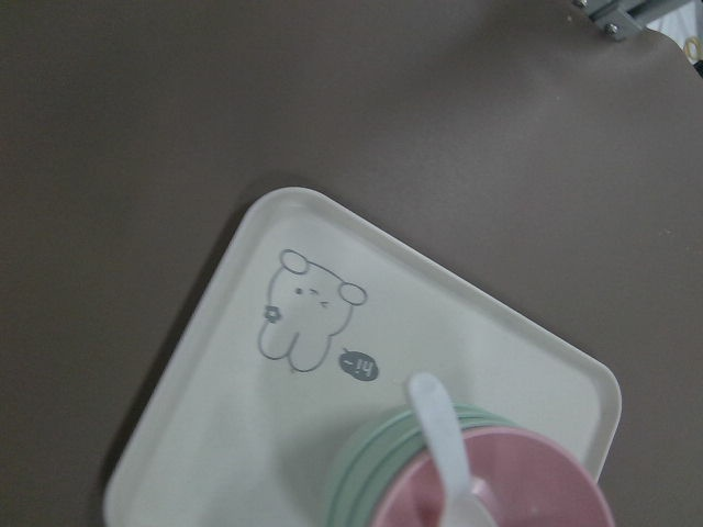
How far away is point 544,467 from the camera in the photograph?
0.824 feet

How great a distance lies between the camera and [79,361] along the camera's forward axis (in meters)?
0.26

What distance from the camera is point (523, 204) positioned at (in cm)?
36.1

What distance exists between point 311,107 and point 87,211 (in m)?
0.14

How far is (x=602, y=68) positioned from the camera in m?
0.39

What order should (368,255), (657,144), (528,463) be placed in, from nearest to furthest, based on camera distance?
(528,463)
(368,255)
(657,144)

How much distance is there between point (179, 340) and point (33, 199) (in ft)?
0.33

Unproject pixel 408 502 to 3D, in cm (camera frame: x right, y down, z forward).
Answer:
(2.6, 10.9, 23.6)

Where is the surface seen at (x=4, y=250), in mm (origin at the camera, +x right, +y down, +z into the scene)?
(-170, -8, 249)

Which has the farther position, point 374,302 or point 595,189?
point 595,189

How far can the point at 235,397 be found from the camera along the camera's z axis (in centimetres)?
28.3

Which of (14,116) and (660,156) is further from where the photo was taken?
(660,156)

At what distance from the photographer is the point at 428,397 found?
249mm

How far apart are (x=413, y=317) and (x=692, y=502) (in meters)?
0.29

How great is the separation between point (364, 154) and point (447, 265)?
0.09 metres

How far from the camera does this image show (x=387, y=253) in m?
0.32

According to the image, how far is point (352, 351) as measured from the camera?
31.0 cm

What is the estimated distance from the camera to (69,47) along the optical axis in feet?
0.86

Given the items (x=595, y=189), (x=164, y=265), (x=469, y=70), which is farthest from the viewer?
(x=595, y=189)

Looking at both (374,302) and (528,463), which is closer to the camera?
(528,463)

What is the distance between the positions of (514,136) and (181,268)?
0.793ft

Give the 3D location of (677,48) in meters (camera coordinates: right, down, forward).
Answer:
(0.270, -0.181, 0.421)

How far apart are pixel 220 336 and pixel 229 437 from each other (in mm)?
56
